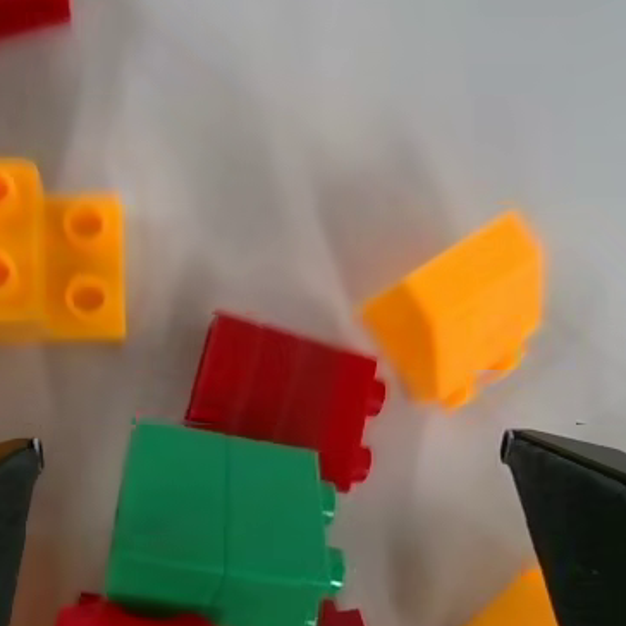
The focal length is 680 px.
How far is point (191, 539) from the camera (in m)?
0.103
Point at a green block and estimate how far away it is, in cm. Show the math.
Location: (224, 516)
Opposite edges: (116, 523), (343, 565)
Apparent size = √((343 − 116)² + (565 − 523)²) = 231 px
Actual size ≈ 3.7 cm
Distance from the camera = focal length × actual size / apparent size = 680 × 3.7 / 231 = 10.9 cm
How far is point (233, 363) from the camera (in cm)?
12.6
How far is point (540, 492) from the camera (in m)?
0.095
